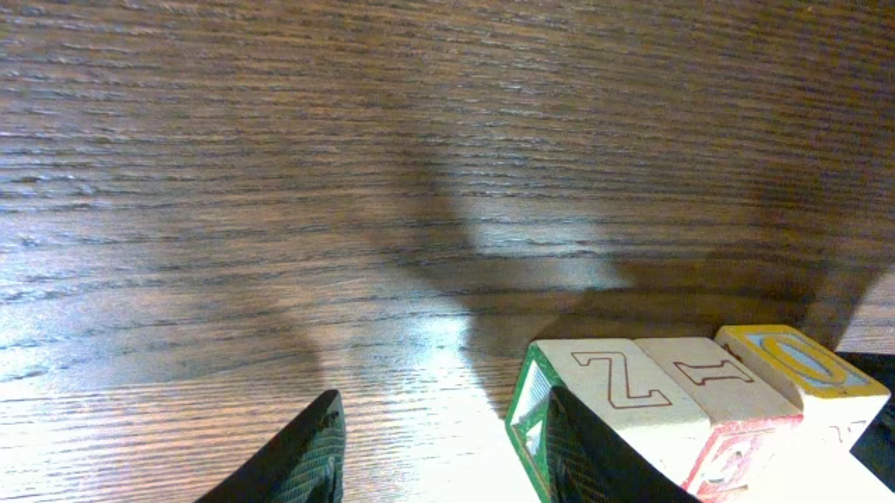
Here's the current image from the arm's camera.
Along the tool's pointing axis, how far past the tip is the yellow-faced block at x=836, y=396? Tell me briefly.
1.4 centimeters more.

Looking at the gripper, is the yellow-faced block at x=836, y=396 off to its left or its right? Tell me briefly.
Looks like right.

